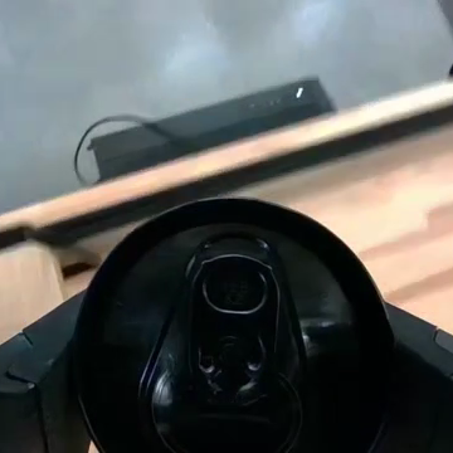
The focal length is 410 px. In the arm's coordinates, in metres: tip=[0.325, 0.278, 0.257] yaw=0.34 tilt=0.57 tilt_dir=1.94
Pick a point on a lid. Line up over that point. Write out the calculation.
Lid: pixel (234, 313)
Going straight down, the gripper lands at: (217, 301)
Offset right in the picture ≈ 0.000 m
Offset up in the picture ≈ -0.004 m
Picture right, in the arm's axes = (cos(yaw), sin(yaw)) = (cos(0.34), sin(0.34)) = (0.943, 0.333)
Picture up, in the arm's axes = (-sin(yaw), cos(yaw)) = (-0.333, 0.943)
Move = offset right · picture right + offset up · picture up = 0.000 · (0.943, 0.333) + (-0.004) · (-0.333, 0.943) = (0.001, -0.004) m
Goal = tip + move = (0.325, 0.278) + (0.001, -0.004) = (0.326, 0.274) m
Distance to move = √(0.001² + (-0.004)²) = 0.004 m
Lined up before moving (within 0.02 m)? 0.004 < 0.02, so yes
